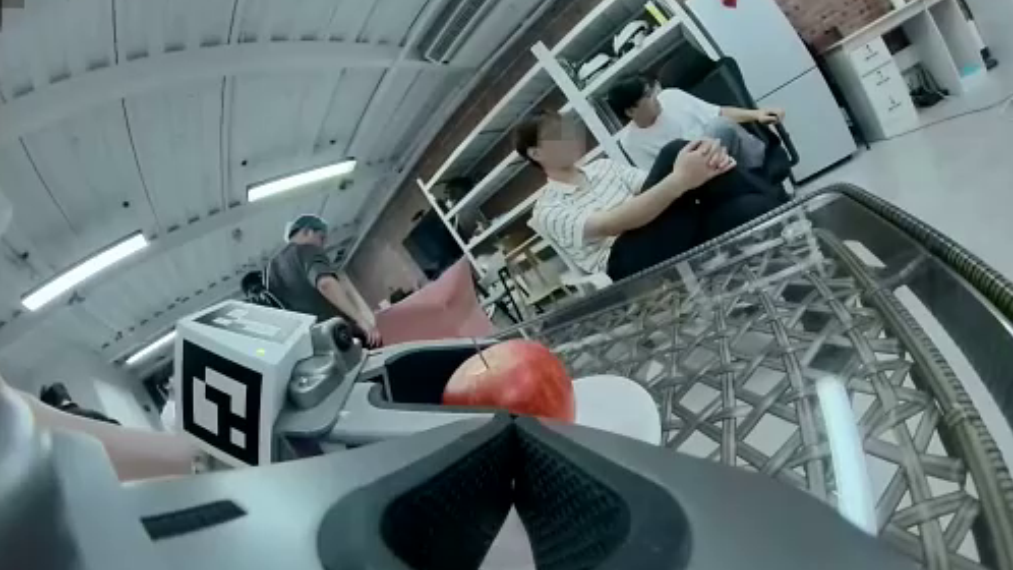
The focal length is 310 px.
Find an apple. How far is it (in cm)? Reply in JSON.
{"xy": [515, 377], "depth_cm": 15.7}
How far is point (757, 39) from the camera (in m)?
1.413
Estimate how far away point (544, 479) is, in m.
0.086
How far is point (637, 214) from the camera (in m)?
0.849
